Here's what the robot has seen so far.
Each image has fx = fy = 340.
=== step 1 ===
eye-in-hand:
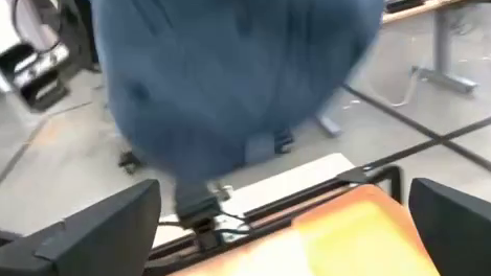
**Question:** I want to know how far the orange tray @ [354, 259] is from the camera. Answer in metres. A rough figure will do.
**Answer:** 0.6 meters

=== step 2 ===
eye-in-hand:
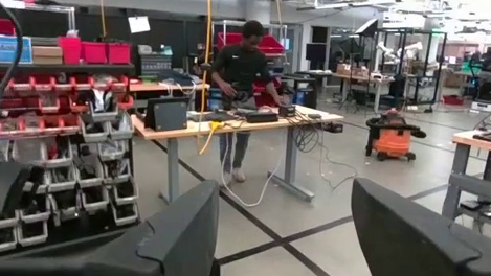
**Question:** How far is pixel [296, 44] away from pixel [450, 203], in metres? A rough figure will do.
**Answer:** 4.3 meters

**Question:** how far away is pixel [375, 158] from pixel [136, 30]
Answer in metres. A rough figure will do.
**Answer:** 3.8 meters

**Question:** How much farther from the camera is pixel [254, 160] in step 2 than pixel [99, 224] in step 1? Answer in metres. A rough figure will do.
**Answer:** 4.1 meters

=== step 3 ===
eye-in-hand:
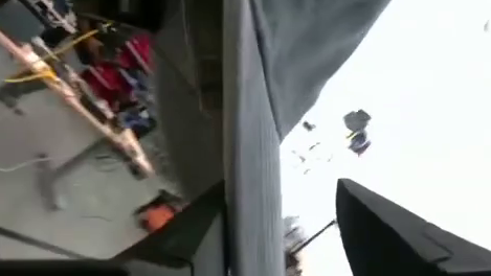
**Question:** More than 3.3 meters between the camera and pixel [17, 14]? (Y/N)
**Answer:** N

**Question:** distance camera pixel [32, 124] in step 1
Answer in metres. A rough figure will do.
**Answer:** 4.7 meters

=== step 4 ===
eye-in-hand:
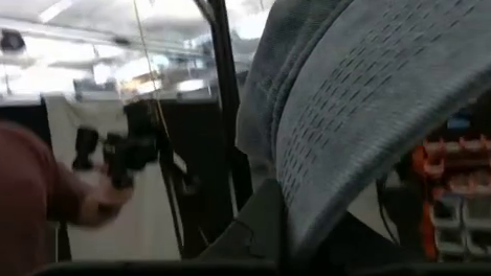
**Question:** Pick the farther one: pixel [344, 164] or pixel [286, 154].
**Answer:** Pixel [286, 154]

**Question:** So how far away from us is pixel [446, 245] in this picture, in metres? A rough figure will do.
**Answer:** 2.0 meters

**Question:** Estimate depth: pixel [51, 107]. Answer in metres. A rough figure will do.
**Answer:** 2.1 meters

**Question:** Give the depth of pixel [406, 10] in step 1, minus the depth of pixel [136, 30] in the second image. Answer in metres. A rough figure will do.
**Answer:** -2.6 meters

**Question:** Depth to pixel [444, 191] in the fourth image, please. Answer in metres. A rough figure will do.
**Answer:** 2.1 meters

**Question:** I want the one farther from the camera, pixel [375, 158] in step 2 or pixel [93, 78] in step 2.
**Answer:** Pixel [375, 158] in step 2

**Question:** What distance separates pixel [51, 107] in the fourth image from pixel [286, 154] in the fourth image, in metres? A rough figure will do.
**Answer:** 2.3 meters

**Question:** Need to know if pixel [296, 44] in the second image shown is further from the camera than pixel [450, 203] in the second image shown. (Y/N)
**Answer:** Y

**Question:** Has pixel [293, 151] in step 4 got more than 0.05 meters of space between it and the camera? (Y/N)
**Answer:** Y

